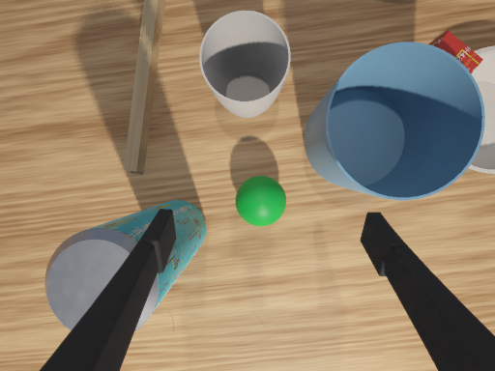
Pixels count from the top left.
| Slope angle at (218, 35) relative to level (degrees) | 89 |
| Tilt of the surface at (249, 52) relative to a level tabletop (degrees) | 84 |
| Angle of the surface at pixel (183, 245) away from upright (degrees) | 0 |
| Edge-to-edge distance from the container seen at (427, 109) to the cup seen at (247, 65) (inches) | 1.1 |
